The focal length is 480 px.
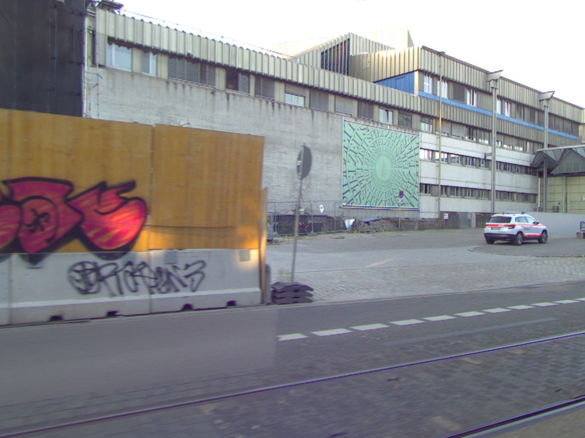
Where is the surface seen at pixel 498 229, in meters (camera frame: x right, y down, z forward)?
(10.79, 0.53, 25.01)

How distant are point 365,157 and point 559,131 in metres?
37.8

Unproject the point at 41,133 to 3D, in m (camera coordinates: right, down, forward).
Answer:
(-3.69, -1.20, 7.03)

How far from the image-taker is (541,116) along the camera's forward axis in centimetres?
5553

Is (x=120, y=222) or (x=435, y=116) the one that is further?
(x=435, y=116)

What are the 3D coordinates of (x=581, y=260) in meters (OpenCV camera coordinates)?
(10.35, 1.41, 17.13)

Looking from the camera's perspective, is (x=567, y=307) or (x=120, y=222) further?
(x=567, y=307)

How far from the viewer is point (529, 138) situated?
56750 mm

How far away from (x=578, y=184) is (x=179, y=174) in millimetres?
56932

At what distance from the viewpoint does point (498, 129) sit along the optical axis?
51127mm

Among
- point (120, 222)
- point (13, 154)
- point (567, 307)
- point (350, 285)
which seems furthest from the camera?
point (350, 285)

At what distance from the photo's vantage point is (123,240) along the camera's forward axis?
7749 mm

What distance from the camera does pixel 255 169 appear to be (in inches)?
346

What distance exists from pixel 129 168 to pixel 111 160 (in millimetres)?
289

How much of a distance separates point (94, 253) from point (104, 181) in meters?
1.10

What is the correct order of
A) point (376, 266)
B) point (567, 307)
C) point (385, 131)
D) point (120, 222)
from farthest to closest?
1. point (385, 131)
2. point (376, 266)
3. point (567, 307)
4. point (120, 222)

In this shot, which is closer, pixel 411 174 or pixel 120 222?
pixel 120 222

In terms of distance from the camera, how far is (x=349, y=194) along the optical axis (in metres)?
36.7

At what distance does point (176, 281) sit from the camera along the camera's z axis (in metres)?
8.16

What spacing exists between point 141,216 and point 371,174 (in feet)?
105

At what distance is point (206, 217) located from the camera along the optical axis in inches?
332

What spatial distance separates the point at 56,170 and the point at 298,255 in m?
9.57

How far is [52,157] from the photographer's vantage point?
7.15m
